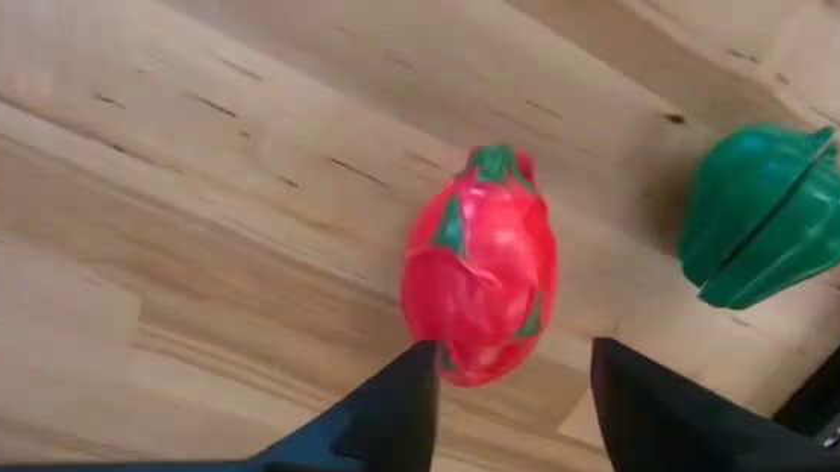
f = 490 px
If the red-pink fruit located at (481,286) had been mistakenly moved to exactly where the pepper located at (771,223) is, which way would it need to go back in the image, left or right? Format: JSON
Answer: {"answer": "left"}
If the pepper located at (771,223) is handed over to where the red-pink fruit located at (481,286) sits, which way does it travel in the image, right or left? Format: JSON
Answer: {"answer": "left"}
